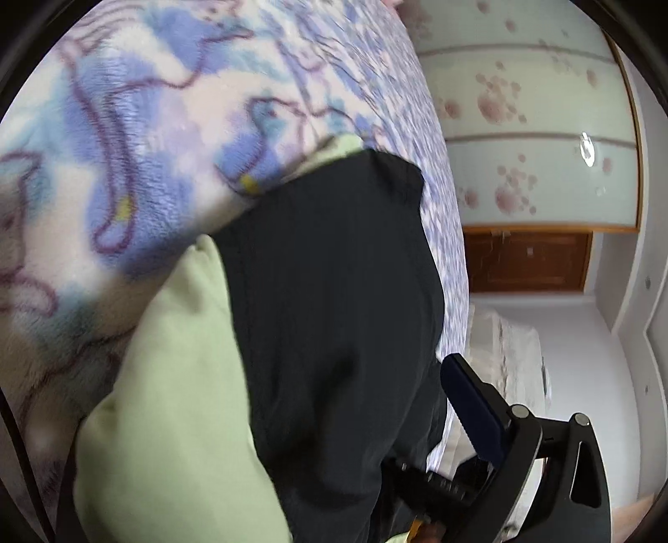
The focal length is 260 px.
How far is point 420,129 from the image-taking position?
0.502 meters

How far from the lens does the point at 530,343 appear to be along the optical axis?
5.172 ft

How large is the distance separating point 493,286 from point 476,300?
0.264 m

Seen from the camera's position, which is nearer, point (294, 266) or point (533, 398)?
point (294, 266)

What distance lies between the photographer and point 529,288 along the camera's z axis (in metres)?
2.380

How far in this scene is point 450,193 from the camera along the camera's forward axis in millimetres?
958

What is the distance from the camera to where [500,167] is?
1440 millimetres

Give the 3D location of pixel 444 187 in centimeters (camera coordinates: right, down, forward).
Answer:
(37.5, -32.2, 76.9)

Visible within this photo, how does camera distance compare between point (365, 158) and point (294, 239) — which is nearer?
point (294, 239)

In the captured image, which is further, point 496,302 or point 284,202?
point 496,302

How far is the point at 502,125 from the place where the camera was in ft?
4.108

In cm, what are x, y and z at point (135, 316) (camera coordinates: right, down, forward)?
(-6.0, 1.0, 6.1)

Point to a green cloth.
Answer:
(175,418)

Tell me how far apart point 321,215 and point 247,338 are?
0.068 metres

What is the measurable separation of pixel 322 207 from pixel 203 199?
60mm

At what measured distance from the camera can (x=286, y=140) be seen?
0.384 ft

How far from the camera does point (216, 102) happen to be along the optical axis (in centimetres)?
7.9

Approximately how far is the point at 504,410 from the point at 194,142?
0.481ft
